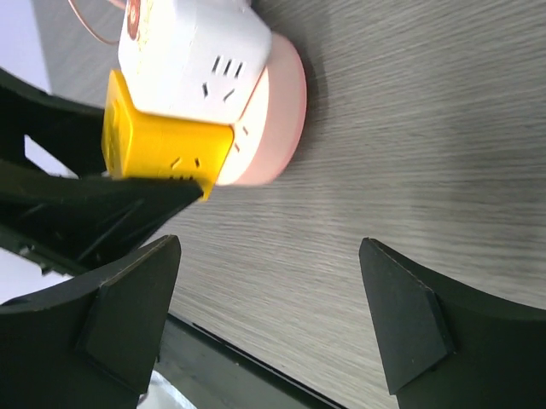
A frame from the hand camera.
For someone looking through this camera's viewfinder, is the plug on their left or right? -> left
Relative to the gripper, which way, left or right in the camera view, is the plug's sideways misalignment? -> left
